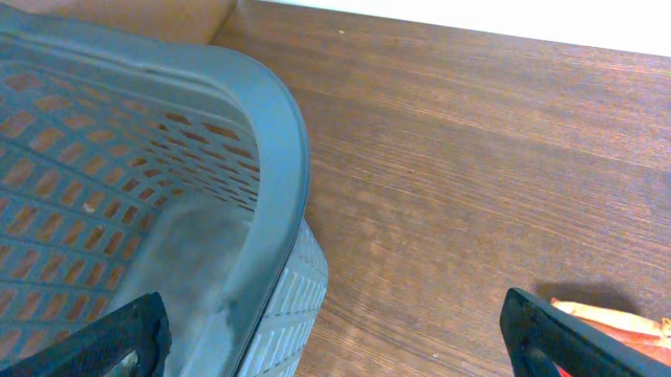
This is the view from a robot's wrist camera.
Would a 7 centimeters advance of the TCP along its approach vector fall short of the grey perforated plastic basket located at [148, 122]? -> yes
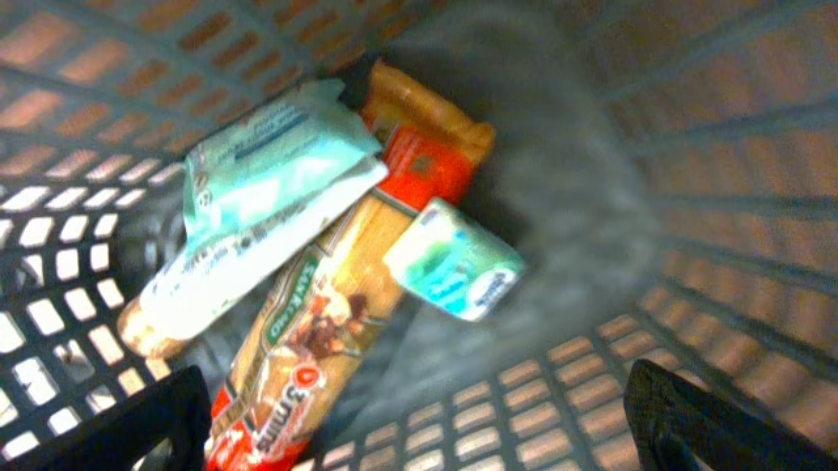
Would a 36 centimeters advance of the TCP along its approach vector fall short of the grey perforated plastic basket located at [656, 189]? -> no
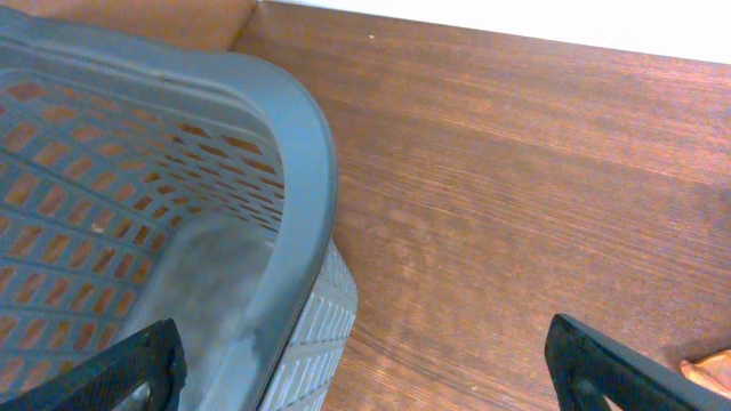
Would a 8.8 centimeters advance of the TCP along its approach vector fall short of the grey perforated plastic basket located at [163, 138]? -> yes
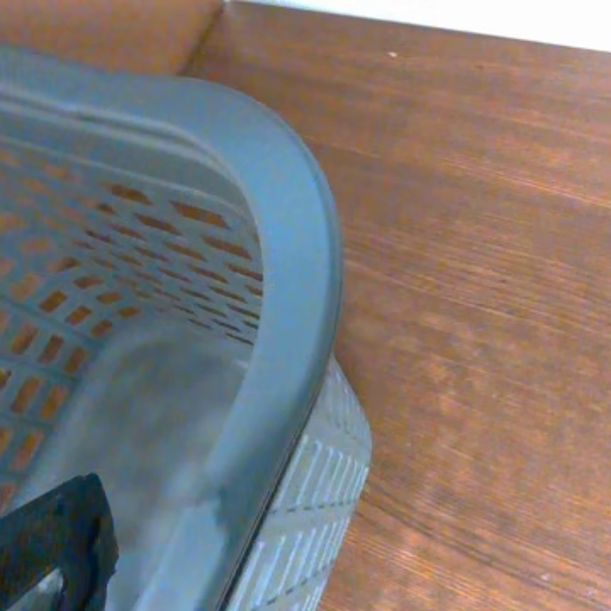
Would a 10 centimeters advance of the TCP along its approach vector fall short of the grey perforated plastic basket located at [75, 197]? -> yes
